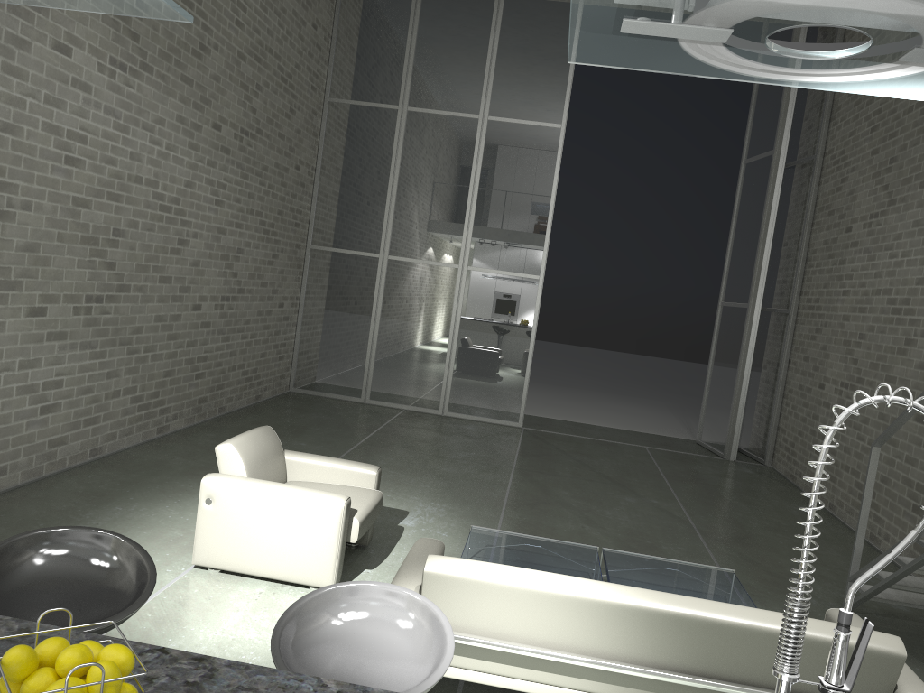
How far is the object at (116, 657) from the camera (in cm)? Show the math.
Edge pixels: (102, 649), (134, 667)
True size ≈ 5.8 cm
Size in the image = sqrt((134 - 102)^2 + (667 - 649)^2) = 37 px
Focal length ≈ 800 px
Distance from the camera = focal length * true size / size in the image = 800 * 5.8 / 37 = 125.4 cm
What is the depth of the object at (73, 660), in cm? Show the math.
Edge pixels: (55, 661), (93, 661)
True size ≈ 6.0 cm
Size in the image = 93 - 55 = 38 px
Distance from the camera = focal length * true size / size in the image = 800 * 6.0 / 38 = 126.3 cm
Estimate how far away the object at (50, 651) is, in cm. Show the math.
Edge pixels: (36, 646), (69, 645)
True size ≈ 5.3 cm
Size in the image = sqrt((69 - 36)^2 + (646 - 645)^2) = 33 px
Distance from the camera = focal length * true size / size in the image = 800 * 5.3 / 33 = 128.5 cm
